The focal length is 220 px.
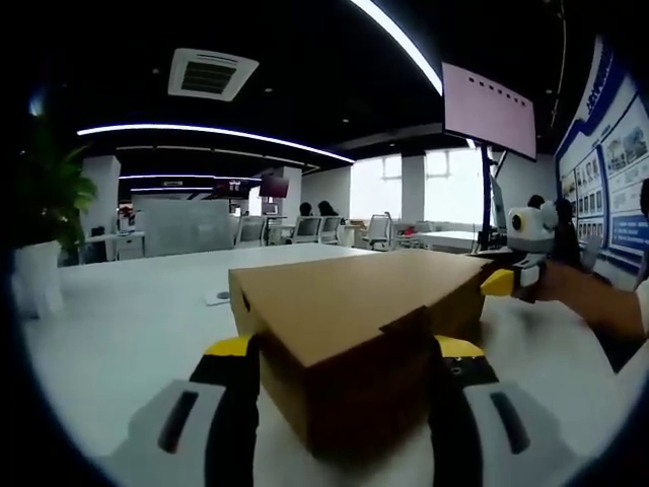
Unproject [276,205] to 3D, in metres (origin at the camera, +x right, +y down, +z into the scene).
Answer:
(-1.176, -0.746, 3.758)

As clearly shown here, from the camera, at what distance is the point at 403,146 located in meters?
4.76

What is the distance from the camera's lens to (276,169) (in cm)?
571.3

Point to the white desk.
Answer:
(132, 316)

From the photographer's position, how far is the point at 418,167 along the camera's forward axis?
15.612 ft

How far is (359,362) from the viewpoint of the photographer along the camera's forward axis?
82 millimetres

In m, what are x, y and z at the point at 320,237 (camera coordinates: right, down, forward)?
(-0.297, -0.125, 3.258)

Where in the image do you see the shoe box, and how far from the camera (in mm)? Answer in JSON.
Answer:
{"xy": [354, 316], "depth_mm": 106}

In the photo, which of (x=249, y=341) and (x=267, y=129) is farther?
(x=267, y=129)

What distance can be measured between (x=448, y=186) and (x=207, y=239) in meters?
4.86

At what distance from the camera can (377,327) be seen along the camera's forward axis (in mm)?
96

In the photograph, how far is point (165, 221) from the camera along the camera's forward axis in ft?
2.29

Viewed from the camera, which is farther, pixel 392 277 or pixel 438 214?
pixel 438 214

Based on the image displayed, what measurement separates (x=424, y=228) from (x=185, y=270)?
13.863 ft

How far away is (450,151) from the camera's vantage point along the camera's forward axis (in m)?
4.18

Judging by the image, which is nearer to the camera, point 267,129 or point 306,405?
point 306,405

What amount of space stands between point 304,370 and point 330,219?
3.38m

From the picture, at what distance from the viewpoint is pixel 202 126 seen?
8.668 feet

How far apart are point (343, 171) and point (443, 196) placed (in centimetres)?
276.0
